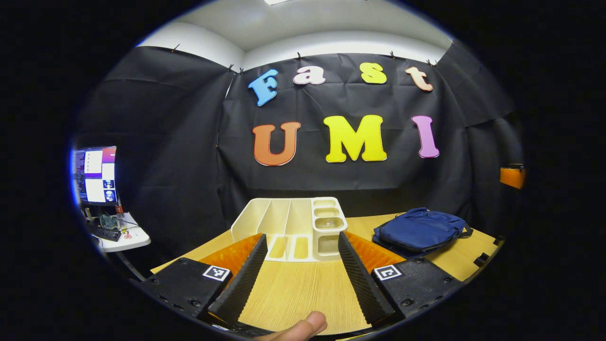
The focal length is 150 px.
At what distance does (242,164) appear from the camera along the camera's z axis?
34.34 inches

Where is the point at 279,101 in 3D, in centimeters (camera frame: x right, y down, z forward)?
(-15.3, -53.7, 88.2)

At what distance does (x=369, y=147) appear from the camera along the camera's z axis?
75.1cm

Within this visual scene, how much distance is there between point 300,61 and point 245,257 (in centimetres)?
134.3

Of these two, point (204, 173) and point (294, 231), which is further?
point (204, 173)

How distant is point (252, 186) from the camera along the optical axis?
87.0cm

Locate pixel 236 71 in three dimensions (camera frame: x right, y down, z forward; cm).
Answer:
(-57.7, -100.4, 93.3)

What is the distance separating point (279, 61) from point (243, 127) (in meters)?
0.726

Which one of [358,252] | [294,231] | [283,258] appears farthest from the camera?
[294,231]

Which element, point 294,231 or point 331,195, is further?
point 331,195

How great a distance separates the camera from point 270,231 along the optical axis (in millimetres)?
581

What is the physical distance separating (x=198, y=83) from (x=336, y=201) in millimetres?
1217

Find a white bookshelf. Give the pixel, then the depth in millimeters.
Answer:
(293, 227), 578 millimeters

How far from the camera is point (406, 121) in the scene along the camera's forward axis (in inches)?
26.34

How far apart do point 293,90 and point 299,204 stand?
829 mm

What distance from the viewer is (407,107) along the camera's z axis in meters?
0.657

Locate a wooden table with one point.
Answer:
[303, 289]

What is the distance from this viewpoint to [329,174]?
0.808m

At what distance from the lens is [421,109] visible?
2.025 feet
